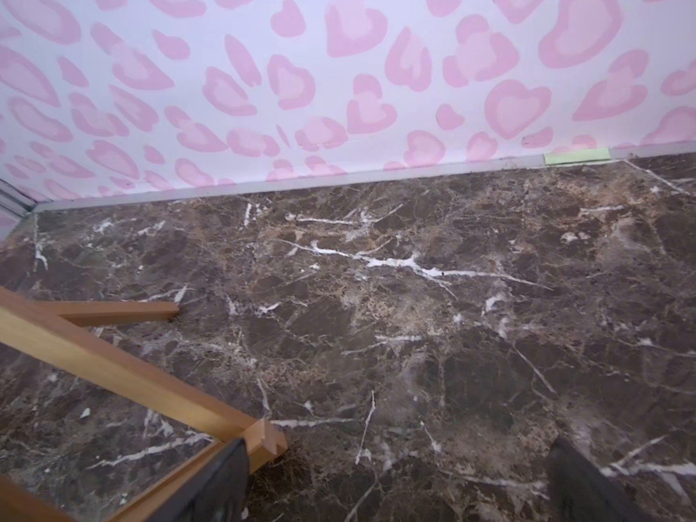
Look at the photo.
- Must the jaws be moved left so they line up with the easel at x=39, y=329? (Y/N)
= Y
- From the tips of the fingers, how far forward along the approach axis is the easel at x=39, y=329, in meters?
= 0.075
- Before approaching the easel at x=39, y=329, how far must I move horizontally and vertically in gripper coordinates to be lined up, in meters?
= 0.204 to the left, 0.034 down
